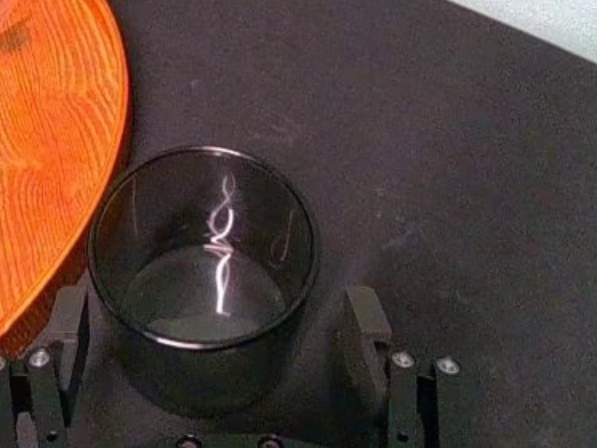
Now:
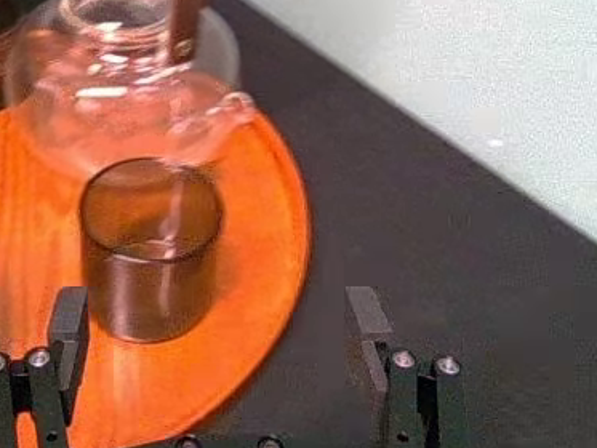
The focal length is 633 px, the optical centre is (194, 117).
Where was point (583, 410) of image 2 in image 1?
[459, 193]
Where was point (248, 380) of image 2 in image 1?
[73, 266]
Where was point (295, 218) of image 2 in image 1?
[116, 65]
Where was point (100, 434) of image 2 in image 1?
out of view
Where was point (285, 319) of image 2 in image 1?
[109, 184]
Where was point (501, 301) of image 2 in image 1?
[363, 98]
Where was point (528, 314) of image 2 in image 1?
[394, 105]
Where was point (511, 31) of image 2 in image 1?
out of view
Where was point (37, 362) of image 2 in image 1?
on the gripper
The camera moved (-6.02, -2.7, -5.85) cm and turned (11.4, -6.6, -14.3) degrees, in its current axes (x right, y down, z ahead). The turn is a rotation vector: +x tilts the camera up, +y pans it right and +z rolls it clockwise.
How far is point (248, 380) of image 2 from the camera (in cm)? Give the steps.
Same point in image 1: (73, 266)
Lens distortion: small
With the camera's turn undone = (73, 266) rotated by (-11.4, 6.6, 14.3) degrees = (91, 374)
Parallax in x = 91 - 248 = -157 px
Pixels from centre = 91 - 194 = -103 px
Depth = (focal length * move right - pixels from centre * move ahead) / parallax = (633 * (-6.02) - (-103) * (-5.85)) / (-157) = (-3810.66 - 602.55) / (-157) = -4413.21 / (-157) = 28.1 cm
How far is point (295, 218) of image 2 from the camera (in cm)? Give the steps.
Same point in image 1: (116, 65)
Lens distortion: small
With the camera's turn undone = (116, 65) rotated by (-11.4, 6.6, 14.3) degrees = (188, 182)
Parallax in x = 188 - 295 = -107 px
Pixels from centre = 188 - 194 = -6 px
Depth = (focal length * move right - pixels from centre * move ahead) / parallax = (633 * (-6.02) - (-6) * (-5.85)) / (-107) = (-3810.66 - 35.1) / (-107) = -3845.76 / (-107) = 35.9 cm
